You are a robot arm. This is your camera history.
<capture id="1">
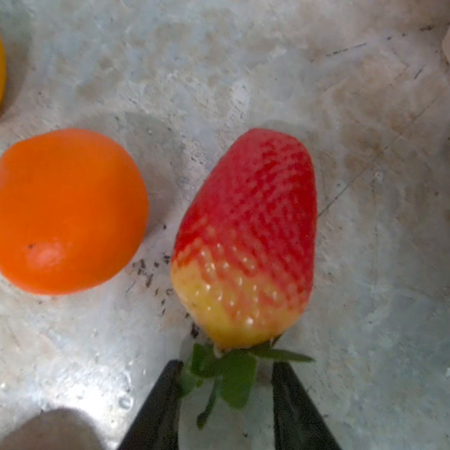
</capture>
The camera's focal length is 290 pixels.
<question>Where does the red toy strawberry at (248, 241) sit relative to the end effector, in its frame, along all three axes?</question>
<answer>Right 0.2 inches, up 1.9 inches, back 0.0 inches.</answer>
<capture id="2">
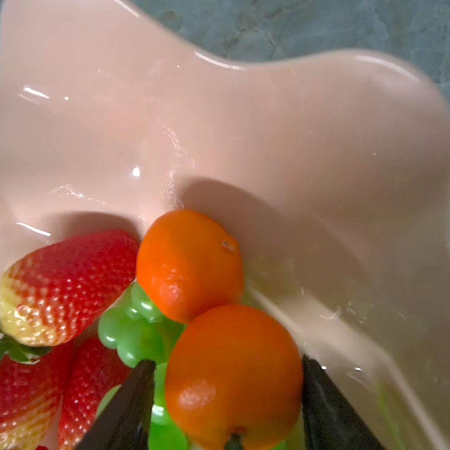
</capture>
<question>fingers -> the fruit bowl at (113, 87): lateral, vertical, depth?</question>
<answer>Left 1.4 inches, up 3.1 inches, forward 1.6 inches.</answer>
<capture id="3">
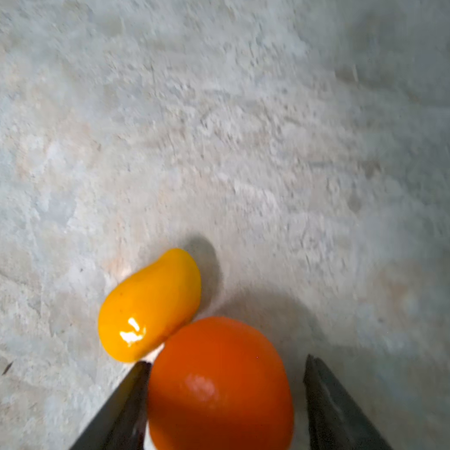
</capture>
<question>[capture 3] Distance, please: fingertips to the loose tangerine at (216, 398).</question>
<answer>0.9 inches.</answer>
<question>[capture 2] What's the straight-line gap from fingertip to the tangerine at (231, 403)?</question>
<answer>0.7 inches.</answer>
